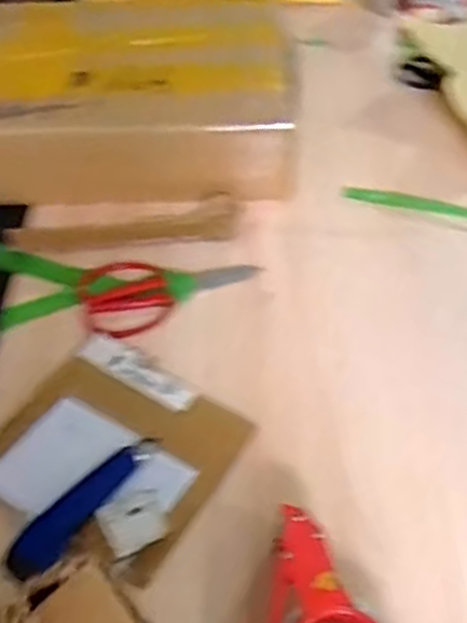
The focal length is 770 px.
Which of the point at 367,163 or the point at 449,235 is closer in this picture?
the point at 449,235

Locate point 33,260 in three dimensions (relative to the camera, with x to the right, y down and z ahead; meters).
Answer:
(-0.211, -0.054, 0.838)

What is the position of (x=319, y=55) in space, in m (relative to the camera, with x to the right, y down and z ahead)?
(0.125, -0.365, 1.105)

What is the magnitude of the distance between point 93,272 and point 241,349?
193 mm

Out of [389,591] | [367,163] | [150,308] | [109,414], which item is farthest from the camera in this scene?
[367,163]

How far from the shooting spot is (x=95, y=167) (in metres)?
0.854

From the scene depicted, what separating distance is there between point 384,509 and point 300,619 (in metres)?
0.135

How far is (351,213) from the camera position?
0.852m

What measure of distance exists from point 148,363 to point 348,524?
9.53 inches

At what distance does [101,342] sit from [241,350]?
13.3 cm

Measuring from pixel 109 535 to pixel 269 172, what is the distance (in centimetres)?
44.1

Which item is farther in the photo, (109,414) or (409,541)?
(109,414)

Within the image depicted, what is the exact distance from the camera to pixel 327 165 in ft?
3.019

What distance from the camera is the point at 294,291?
0.780 metres

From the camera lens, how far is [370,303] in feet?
2.510

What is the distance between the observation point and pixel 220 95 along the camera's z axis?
0.839 metres

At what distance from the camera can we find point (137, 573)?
61.0cm

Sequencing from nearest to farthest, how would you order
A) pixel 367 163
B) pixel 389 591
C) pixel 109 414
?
pixel 389 591 → pixel 109 414 → pixel 367 163

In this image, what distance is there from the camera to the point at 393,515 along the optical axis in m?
0.627

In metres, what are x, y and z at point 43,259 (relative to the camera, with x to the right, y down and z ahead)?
(-0.201, -0.055, 0.839)

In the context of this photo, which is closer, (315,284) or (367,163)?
(315,284)

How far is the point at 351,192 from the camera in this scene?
906 mm

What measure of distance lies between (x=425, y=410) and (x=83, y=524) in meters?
0.314
